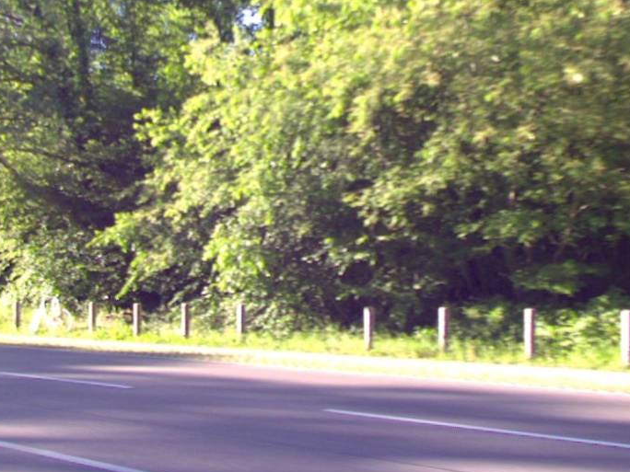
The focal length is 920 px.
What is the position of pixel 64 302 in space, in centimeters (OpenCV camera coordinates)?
(-810, 209, 2903)

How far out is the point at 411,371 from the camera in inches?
575

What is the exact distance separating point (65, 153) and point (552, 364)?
638 inches

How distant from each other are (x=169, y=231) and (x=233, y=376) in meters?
8.78

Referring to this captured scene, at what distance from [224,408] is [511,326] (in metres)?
8.83

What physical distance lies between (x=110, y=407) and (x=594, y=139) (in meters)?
10.1

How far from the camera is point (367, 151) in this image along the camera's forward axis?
18.4 metres

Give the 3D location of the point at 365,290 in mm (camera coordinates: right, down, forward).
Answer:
(972, 1065, 18571)

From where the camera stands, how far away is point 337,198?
58.8 ft

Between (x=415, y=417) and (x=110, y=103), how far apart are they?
2356 centimetres

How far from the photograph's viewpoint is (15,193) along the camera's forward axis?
29.3 meters

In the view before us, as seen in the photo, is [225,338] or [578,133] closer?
[578,133]

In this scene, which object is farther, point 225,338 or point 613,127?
point 225,338

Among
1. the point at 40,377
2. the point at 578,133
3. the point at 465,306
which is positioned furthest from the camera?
the point at 465,306

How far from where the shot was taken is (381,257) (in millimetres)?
18540

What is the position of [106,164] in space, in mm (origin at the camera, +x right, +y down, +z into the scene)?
(-6438, -2150, 27968)

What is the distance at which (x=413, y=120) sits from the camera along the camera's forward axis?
18060mm

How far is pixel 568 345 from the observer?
16.4 meters

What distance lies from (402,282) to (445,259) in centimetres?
97

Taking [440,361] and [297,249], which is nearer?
[440,361]

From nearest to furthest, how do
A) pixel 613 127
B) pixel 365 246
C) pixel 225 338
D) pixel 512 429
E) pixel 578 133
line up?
pixel 512 429
pixel 613 127
pixel 578 133
pixel 365 246
pixel 225 338

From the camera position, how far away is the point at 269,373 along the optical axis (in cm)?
1362

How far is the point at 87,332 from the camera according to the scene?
2258 cm
